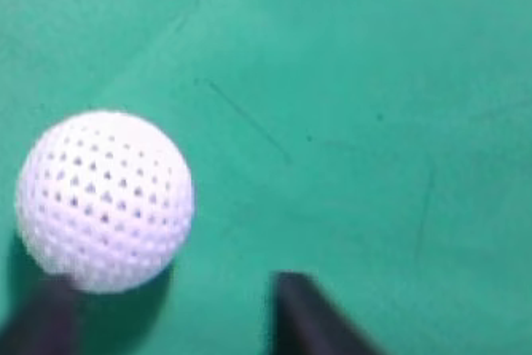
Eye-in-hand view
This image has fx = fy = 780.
**width check, the white dimpled ball located at <104, 185> vs 0.7 inches: is it wider
(yes/no)**
Yes

**Tell me how far into the scene the white dimpled ball located at <104, 185> sits, measured from the camera. In inches, please.**
6.1 inches

